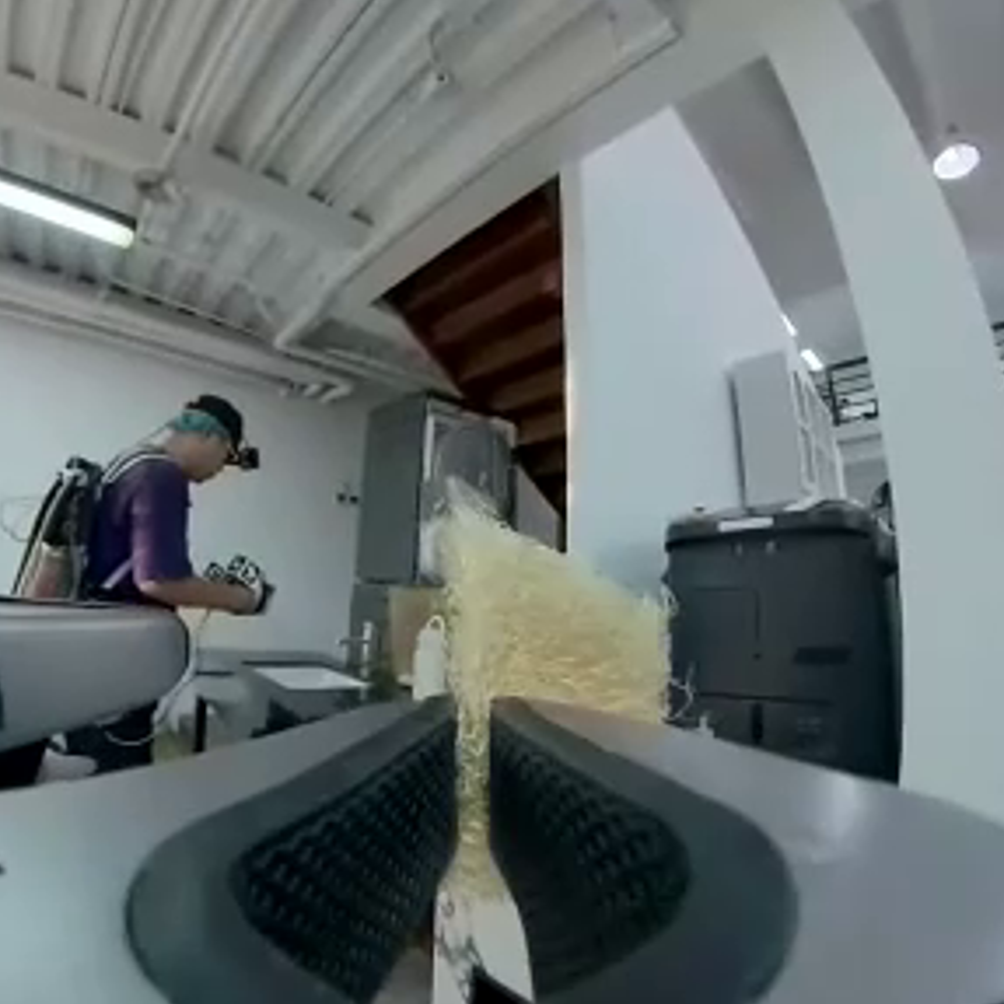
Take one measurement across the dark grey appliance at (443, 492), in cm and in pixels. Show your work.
True size ≈ 75.9 cm
Opposite edges: (362, 486), (512, 498)
Size in pixels = √((512 − 362)² + (498 − 486)²) = 150 px
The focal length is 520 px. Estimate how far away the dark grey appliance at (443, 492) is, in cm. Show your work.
Depth = focal length × true size ÷ size in pixels = 520 × 75.9 ÷ 150 = 263.1 cm
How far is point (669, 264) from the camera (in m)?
2.35
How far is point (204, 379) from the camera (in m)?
3.83
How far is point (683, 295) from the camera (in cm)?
237.5
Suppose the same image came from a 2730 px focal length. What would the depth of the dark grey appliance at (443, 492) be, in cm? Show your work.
Depth = focal length × true size ÷ size in pixels = 2730 × 75.9 ÷ 150 = 1381.4 cm
